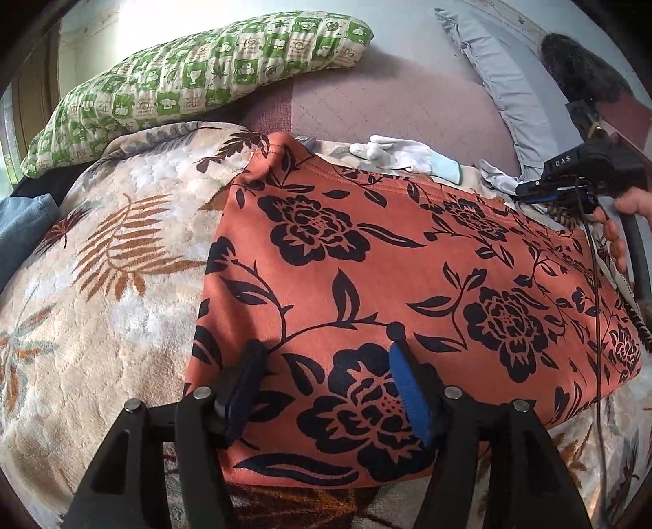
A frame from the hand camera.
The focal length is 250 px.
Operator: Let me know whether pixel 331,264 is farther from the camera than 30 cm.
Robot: no
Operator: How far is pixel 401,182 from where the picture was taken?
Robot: 23.7 cm
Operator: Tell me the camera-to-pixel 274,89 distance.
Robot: 32.3 cm
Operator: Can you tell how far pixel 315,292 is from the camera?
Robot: 13.4 cm
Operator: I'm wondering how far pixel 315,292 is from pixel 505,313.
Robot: 12.8 cm
